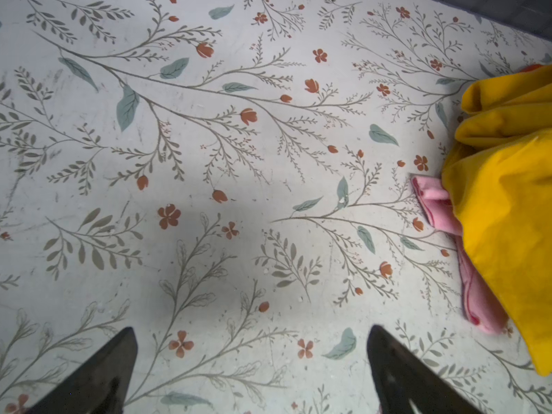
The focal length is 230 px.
After turning this image 90 degrees to the left, is the cloth at pixel (512, 173) in the top or bottom half?
Top.
When adding a border on one side to centre the cloth at pixel (512, 173), which side is left without a border, left or right?
Left.
After exchanging the two side halves of this picture, would the left half contain the pink garment at pixel (484, 311)?
Yes.
